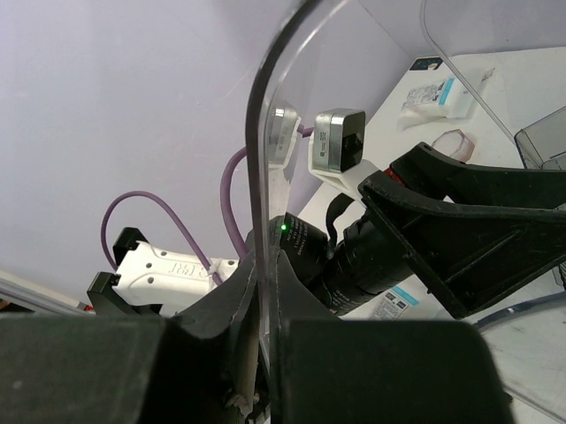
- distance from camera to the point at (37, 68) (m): 0.682
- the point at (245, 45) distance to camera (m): 0.773
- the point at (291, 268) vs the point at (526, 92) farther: point at (526, 92)
